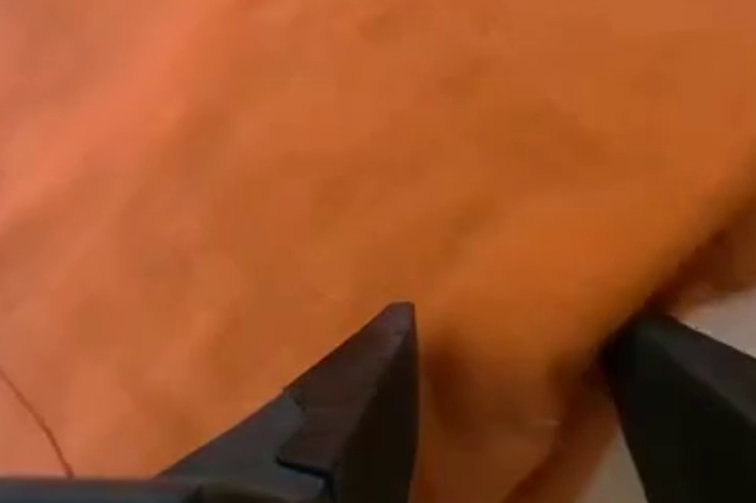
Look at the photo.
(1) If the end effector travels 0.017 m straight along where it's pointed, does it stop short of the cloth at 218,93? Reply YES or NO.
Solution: YES
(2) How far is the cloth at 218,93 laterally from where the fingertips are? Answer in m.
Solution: left 0.053 m
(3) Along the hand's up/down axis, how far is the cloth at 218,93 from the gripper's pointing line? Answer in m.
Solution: up 0.036 m
